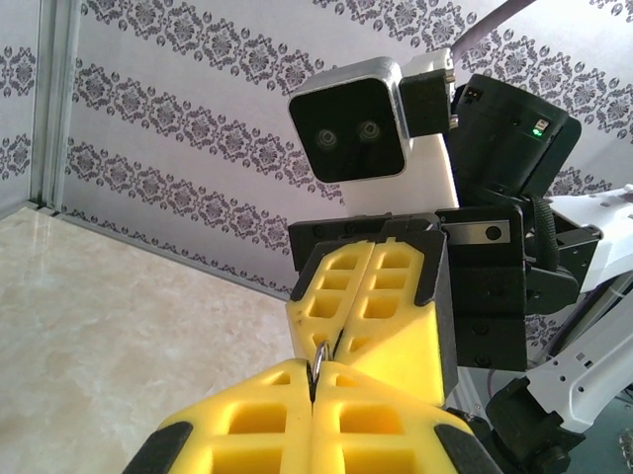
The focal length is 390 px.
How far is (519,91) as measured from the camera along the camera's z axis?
0.198 m

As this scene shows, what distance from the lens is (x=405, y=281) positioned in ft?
0.422

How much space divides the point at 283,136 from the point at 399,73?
50.8 centimetres

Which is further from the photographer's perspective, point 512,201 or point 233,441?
point 512,201

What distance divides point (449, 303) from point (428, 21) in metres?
0.550

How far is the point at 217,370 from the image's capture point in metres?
0.489

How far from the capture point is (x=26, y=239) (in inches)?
22.19

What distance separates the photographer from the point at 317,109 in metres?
0.150

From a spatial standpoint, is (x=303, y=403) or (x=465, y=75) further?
(x=465, y=75)

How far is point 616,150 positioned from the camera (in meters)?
0.610

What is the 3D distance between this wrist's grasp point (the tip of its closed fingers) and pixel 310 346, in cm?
2.2

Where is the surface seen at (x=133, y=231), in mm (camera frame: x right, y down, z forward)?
(-335, -16, 735)

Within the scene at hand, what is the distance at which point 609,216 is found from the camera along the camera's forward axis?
0.276 metres

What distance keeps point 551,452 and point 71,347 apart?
0.538 m

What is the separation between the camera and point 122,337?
48.0 centimetres

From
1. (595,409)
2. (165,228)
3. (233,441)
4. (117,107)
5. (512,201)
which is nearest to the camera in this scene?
(233,441)

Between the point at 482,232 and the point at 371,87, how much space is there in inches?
2.96

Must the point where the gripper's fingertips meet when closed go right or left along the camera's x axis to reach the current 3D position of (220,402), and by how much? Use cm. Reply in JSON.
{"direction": "left", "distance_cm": 1.7}

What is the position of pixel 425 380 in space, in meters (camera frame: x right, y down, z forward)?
(0.034, 0.041, 0.114)

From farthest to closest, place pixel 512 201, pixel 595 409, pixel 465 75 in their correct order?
pixel 465 75
pixel 595 409
pixel 512 201

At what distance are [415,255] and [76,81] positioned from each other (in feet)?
2.276

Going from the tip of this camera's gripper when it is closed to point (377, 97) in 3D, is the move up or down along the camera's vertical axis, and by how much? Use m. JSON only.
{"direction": "up", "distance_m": 0.086}

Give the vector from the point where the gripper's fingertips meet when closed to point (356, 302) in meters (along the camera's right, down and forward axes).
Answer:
(0.014, -0.014, 0.031)

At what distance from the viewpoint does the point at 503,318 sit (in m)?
0.158

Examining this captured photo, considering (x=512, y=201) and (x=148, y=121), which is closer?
(x=512, y=201)

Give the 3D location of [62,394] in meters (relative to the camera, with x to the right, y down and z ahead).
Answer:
(-0.251, 0.157, 0.391)

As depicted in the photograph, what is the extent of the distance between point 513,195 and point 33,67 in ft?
2.263
